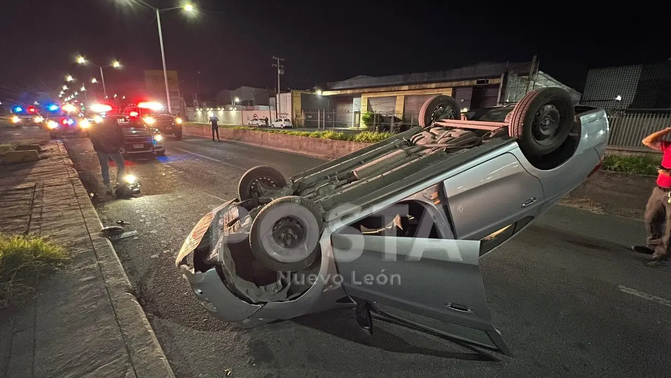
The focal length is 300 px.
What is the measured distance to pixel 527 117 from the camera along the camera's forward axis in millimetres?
2643

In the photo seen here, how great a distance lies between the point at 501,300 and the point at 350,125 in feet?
97.1

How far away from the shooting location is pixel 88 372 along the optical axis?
2.06 m

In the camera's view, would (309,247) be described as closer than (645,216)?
Yes

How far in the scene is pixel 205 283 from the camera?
2178mm

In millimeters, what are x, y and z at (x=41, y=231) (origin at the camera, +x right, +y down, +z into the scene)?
(-4219, 606, 4336)

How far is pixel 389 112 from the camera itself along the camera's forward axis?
27281 millimetres

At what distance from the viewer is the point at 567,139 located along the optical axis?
3074 millimetres

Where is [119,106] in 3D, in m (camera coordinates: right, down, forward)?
(-13.11, -5.02, 18.36)

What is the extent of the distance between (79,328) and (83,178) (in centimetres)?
791

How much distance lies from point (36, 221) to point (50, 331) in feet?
11.2

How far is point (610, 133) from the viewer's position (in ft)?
33.9

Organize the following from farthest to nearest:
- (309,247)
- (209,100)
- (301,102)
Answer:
(209,100)
(301,102)
(309,247)

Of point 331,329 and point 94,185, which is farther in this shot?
point 94,185

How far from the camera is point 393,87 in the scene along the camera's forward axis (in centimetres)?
2600

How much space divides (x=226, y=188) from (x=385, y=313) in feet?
17.9

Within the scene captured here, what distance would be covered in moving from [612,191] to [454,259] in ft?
19.9

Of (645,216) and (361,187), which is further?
(645,216)

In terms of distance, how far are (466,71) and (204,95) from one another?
207 ft

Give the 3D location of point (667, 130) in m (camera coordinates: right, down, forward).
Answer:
(4.23, -0.75, 3.85)

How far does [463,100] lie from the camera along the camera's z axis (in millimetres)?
23641

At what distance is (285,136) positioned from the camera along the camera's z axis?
14492 millimetres

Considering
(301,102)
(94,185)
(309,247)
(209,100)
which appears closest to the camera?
(309,247)
